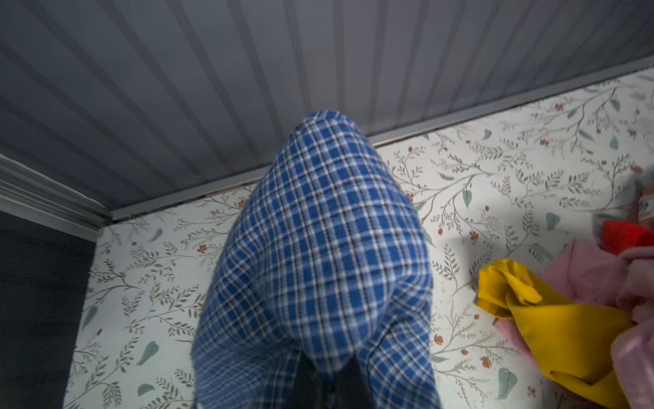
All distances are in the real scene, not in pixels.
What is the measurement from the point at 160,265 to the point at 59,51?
271 mm

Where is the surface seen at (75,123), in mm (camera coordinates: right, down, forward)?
(-327, -98, 297)

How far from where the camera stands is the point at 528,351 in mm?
271

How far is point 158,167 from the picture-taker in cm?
39.2

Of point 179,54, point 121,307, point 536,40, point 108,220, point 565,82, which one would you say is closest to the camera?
point 179,54

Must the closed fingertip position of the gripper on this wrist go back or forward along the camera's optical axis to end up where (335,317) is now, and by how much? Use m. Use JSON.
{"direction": "back", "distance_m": 0.030}

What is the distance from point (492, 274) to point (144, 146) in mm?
512

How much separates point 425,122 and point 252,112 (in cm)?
32.3

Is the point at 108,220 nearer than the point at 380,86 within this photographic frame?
No

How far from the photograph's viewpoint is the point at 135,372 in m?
0.305

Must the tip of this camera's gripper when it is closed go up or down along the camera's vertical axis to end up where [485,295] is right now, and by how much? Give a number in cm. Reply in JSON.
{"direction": "down", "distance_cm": 5.6}

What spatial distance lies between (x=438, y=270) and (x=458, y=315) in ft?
0.185

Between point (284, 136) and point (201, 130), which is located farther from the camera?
point (284, 136)

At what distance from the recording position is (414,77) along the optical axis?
1.234 ft

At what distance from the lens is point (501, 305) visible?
11.05 inches

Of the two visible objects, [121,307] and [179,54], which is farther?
[121,307]

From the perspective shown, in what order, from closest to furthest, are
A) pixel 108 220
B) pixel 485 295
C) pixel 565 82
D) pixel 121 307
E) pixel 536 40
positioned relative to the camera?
pixel 485 295
pixel 121 307
pixel 536 40
pixel 108 220
pixel 565 82

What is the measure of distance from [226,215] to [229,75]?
0.204 metres

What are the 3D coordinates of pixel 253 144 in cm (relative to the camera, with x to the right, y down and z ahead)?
(-13.0, -9.9, 40.6)

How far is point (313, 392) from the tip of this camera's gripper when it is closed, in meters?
0.031

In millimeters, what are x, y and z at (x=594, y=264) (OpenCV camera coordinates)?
(346, 74, 296)

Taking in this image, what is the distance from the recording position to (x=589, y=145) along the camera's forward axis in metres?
0.386

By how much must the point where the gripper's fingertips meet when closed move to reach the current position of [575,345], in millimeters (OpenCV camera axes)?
(240, 76, 126)

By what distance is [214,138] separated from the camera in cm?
37.4

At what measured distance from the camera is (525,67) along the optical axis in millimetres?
420

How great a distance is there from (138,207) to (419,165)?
0.528 meters

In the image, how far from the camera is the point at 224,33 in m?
0.260
